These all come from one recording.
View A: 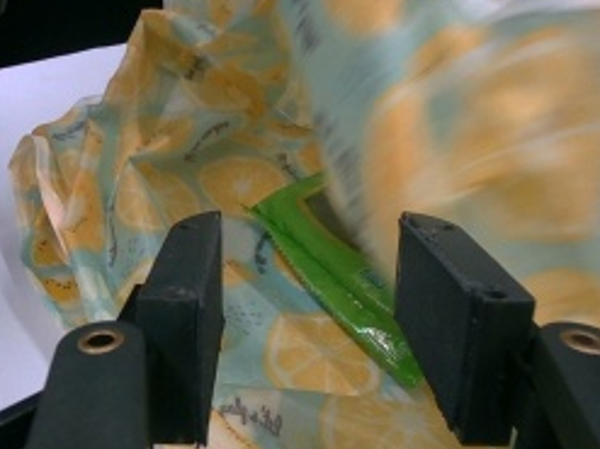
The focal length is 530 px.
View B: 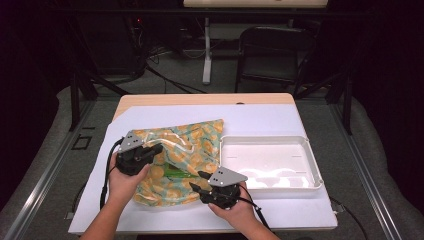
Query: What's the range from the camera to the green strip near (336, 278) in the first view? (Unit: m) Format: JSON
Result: {"result_m": 0.225}
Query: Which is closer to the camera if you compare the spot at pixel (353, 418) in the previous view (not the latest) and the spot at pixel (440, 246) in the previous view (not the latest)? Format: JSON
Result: {"result": "spot at pixel (440, 246) in the previous view (not the latest)"}
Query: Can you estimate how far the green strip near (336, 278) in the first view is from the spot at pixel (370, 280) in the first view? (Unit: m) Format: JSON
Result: {"result_m": 0.014}
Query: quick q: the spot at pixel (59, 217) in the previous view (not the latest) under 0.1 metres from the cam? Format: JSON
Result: {"result": false}
